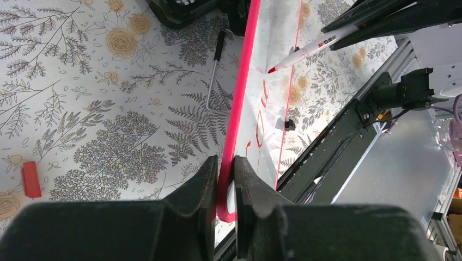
Sliding a ruler held flat across the picture from its bottom edge upward, which of the red marker cap near <29, 174> or the pen near <339, 33> does the ruler reach first?
1) the red marker cap 2) the pen
1) the red marker cap
If you pan a magnifier downward starting at the photo's top edge, which of the red marker cap near <29, 174> or the pen near <339, 33> does it pass over first?
1) the red marker cap 2) the pen
2) the pen
Should a rope on the pen near <339, 33> be pulled rightwards to centre it in the frame?
1) no 2) yes
1) no
If you removed whichever of the red marker cap near <29, 174> or the pen near <339, 33> is further right in the image, which would remain?
1) the pen 2) the red marker cap
2) the red marker cap
If the camera image were accidentally flipped horizontally twice, which side of the gripper would the red marker cap near <29, 174> be on, left or right?
1) right 2) left
2) left
